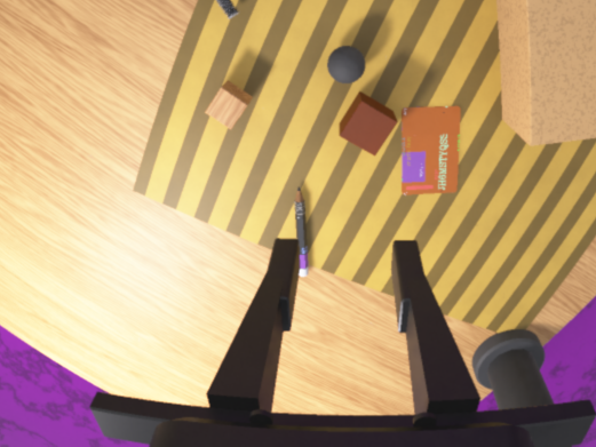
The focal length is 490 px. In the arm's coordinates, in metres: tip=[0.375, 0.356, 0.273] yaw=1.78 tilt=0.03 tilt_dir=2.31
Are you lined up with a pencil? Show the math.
Pencil: pixel (301, 232)
Where the gripper would land: (340, 82)
Error right in the picture ≈ -0.037 m
Error up in the picture ≈ -0.145 m
Picture right, in the arm's axes = (cos(yaw), sin(yaw)) = (cos(1.78), sin(1.78)) = (-0.208, 0.978)
Picture up, in the arm's axes = (-sin(yaw), cos(yaw)) = (-0.978, -0.208)
Move = error right × picture right + error up × picture up = -0.037 × (-0.208, 0.978) + (-0.145) × (-0.978, -0.208) = (0.150, -0.006) m
Goal = tip + move = (0.375, 0.356) + (0.150, -0.006) = (0.525, 0.350) m
Length of the move = √(0.150² + (-0.006)²) = 0.150 m
Lined up (within 0.02 m)? 0.150 ≥ 0.02, so no
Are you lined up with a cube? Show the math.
Cube: pixel (367, 124)
Where the gripper would land: (340, 82)
Error right in the picture ≈ 0.023 m
Error up in the picture ≈ -0.028 m
Picture right, in the arm's axes = (cos(yaw), sin(yaw)) = (cos(1.78), sin(1.78)) = (-0.208, 0.978)
Picture up, in the arm's axes = (-sin(yaw), cos(yaw)) = (-0.978, -0.208)
Move = error right × picture right + error up × picture up = 0.023 × (-0.208, 0.978) + (-0.028) × (-0.978, -0.208) = (0.023, 0.028) m
Goal = tip + move = (0.375, 0.356) + (0.023, 0.028) = (0.398, 0.384) m
Length of the move = √(0.023² + 0.028²) = 0.036 m
Lined up (within 0.02 m)? 0.036 ≥ 0.02, so no
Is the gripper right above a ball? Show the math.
Ball: pixel (346, 64)
Where the gripper would land: (340, 82)
Error right in the picture ≈ 0.004 m
Error up in the picture ≈ 0.021 m
Picture right, in the arm's axes = (cos(yaw), sin(yaw)) = (cos(1.78), sin(1.78)) = (-0.208, 0.978)
Picture up, in the arm's axes = (-sin(yaw), cos(yaw)) = (-0.978, -0.208)
Move = error right × picture right + error up × picture up = 0.004 × (-0.208, 0.978) + 0.021 × (-0.978, -0.208) = (-0.021, 0.000) m
Goal = tip + move = (0.375, 0.356) + (-0.021, 0.000) = (0.354, 0.356) m
Length of the move = √((-0.021)² + 0.000²) = 0.021 m
Lined up (within 0.02 m)? 0.021 ≥ 0.02, so no
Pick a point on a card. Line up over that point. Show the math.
Card: pixel (430, 150)
Where the gripper would land: (340, 82)
Error right in the picture ≈ 0.084 m
Error up in the picture ≈ -0.064 m
Picture right, in the arm's axes = (cos(yaw), sin(yaw)) = (cos(1.78), sin(1.78)) = (-0.208, 0.978)
Picture up, in the arm's axes = (-sin(yaw), cos(yaw)) = (-0.978, -0.208)
Move = error right × picture right + error up × picture up = 0.084 × (-0.208, 0.978) + (-0.064) × (-0.978, -0.208) = (0.045, 0.095) m
Goal = tip + move = (0.375, 0.356) + (0.045, 0.095) = (0.420, 0.451) m
Length of the move = √(0.045² + 0.095²) = 0.105 m
Already lined up (within 0.02 m)? 0.105 ≥ 0.02, so no
